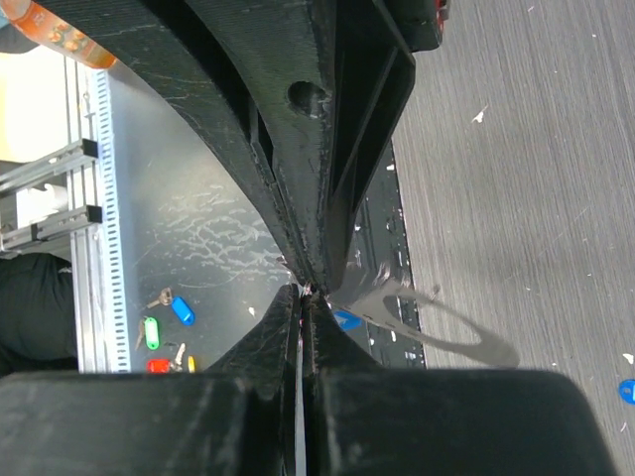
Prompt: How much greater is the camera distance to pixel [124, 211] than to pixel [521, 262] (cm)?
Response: 25.2 centimeters.

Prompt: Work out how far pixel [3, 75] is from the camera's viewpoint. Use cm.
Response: 148.2 centimeters.

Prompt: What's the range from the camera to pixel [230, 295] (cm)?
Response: 59.8 centimeters.

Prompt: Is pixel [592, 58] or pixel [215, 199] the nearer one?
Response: Pixel [592, 58].

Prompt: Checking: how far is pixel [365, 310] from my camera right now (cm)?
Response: 51.5 centimeters.

